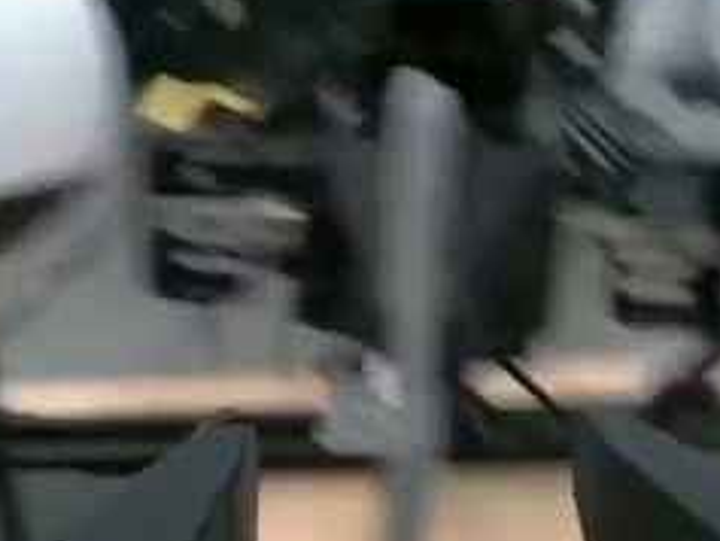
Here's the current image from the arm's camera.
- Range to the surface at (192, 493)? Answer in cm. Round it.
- 8 cm.
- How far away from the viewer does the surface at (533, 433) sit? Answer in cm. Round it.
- 74 cm.
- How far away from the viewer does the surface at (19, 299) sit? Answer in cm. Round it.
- 402 cm.
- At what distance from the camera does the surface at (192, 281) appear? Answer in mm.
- 328 mm.
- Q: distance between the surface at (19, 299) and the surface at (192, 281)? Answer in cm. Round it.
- 393 cm.
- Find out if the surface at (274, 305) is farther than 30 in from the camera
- Nope.
